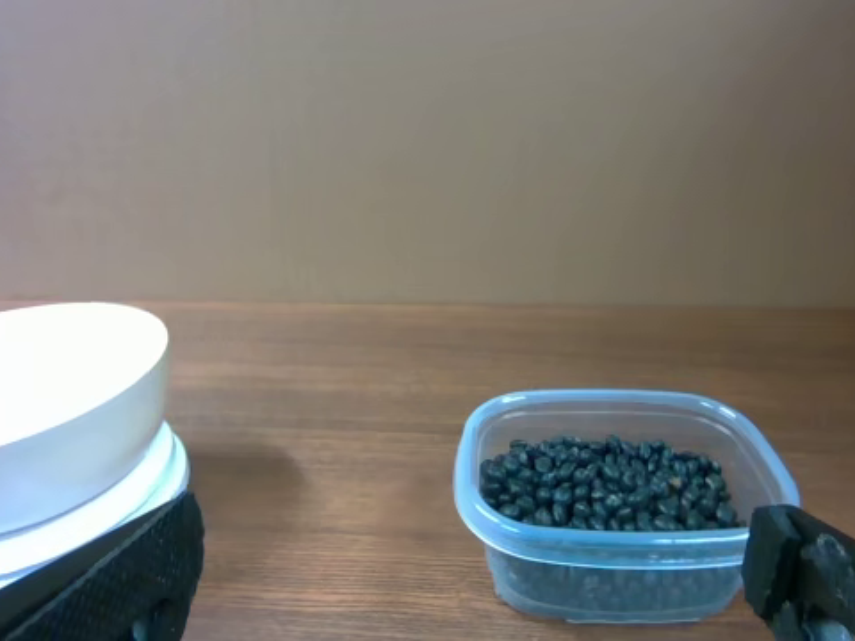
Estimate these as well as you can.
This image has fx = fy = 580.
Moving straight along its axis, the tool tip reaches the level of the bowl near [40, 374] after 25.5 centimetres.
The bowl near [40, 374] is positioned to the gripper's left.
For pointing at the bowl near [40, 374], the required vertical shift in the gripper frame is down.
